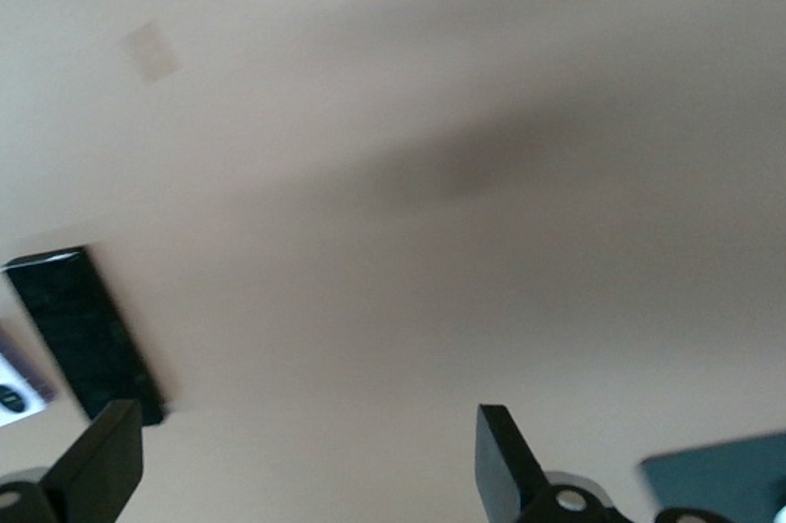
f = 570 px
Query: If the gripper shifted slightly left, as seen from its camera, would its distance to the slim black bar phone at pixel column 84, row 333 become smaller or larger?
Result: Smaller
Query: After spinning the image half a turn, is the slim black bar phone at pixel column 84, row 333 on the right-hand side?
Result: Yes
